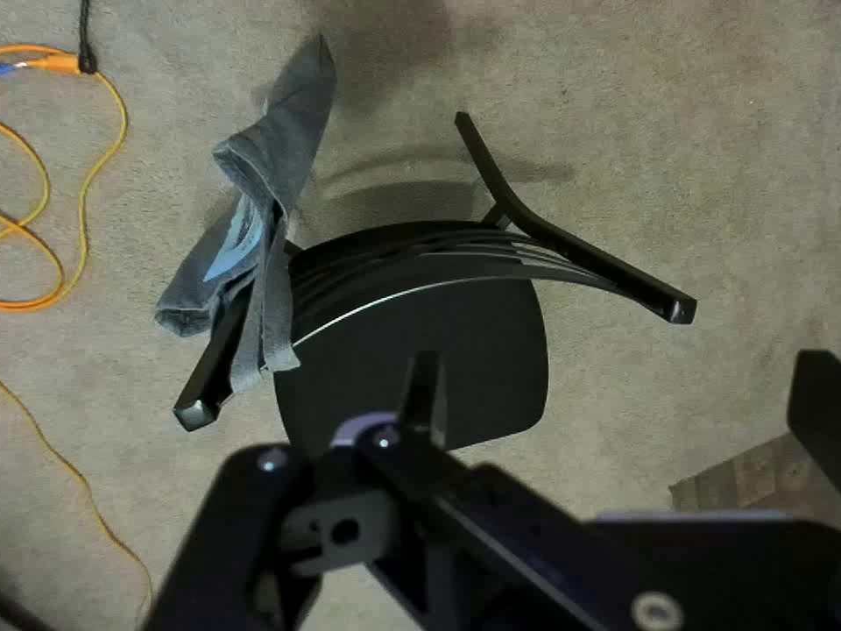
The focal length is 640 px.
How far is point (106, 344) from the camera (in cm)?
137.1
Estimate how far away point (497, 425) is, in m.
1.166
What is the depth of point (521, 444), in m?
1.878
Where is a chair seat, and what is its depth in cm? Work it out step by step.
Location: (473, 321)
Opposite edges: (276, 393), (546, 351)
Size in pixels = sqrt((546 - 276)^2 + (393 - 351)^2) = 273 px
Actual size: about 44.7 cm
Depth = focal length * actual size / size in pixels = 640 * 44.7 / 273 = 104.8 cm
